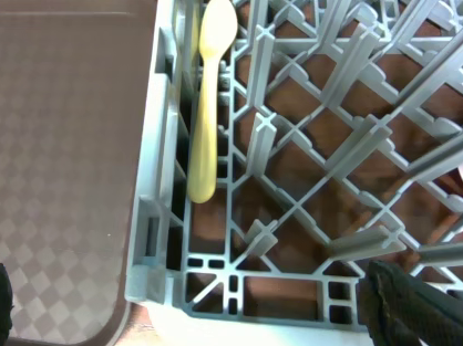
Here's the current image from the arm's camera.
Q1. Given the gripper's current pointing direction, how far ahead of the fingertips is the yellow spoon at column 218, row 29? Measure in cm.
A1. 21.4 cm

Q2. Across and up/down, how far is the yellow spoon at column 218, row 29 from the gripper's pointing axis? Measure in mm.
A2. 28 mm right; 50 mm up

